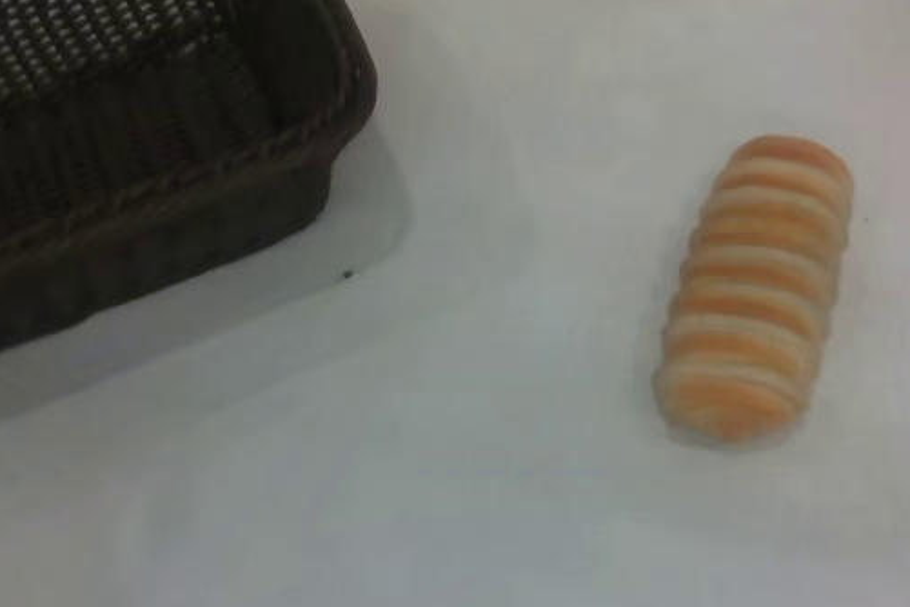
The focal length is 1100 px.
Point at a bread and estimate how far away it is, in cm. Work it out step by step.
Pixel: (754, 286)
Opposite edges: (679, 271), (833, 307)
Apparent span = √((833 - 679)² + (307 - 271)²) = 158 px
True span ≈ 6.5 cm
Depth = focal length · true span / apparent span = 1100 · 6.5 / 158 = 45.3 cm
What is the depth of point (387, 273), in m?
0.526
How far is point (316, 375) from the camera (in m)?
0.506
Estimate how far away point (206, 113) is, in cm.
53.6
